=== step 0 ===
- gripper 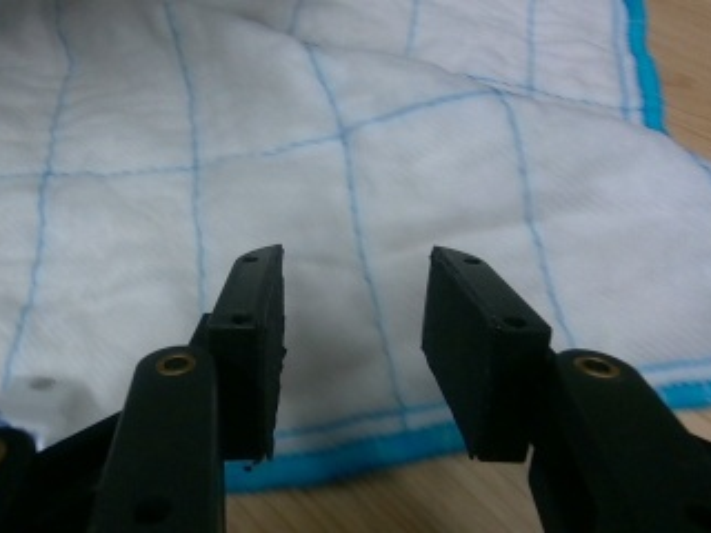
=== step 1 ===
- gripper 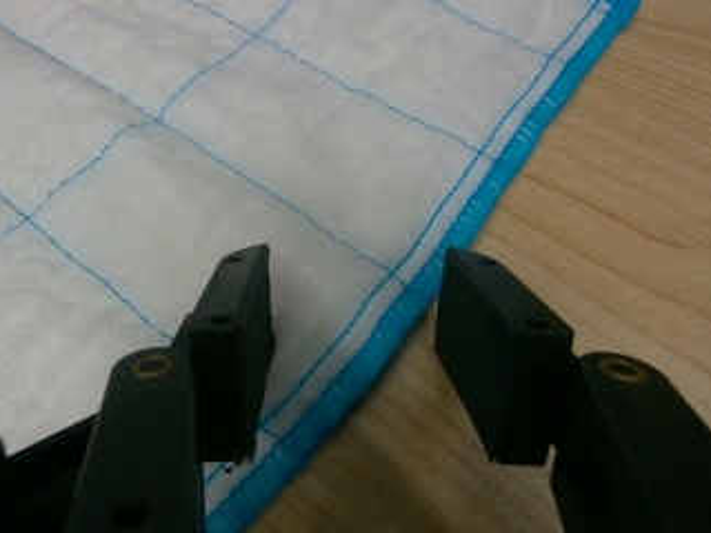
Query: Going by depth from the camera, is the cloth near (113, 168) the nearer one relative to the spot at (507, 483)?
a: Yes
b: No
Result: b
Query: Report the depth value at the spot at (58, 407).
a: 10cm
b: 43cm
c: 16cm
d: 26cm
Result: a
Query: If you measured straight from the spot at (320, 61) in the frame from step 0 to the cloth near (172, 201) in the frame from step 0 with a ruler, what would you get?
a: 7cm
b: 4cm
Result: a
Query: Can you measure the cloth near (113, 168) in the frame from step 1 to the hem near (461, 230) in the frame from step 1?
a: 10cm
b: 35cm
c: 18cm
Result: a
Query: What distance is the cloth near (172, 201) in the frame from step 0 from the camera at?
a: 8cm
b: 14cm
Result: b
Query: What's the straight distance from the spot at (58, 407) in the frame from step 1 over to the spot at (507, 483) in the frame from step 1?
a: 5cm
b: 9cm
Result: b
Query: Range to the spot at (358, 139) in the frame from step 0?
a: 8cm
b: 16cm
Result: b
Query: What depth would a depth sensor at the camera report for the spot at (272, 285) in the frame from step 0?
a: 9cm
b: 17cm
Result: a
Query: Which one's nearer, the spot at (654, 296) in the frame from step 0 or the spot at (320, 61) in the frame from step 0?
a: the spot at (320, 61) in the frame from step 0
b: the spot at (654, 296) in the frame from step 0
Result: b
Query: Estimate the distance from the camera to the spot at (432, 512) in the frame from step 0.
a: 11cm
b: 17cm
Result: a
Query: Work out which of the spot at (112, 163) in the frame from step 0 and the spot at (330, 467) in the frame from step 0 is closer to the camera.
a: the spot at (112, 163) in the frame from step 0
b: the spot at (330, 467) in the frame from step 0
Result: b
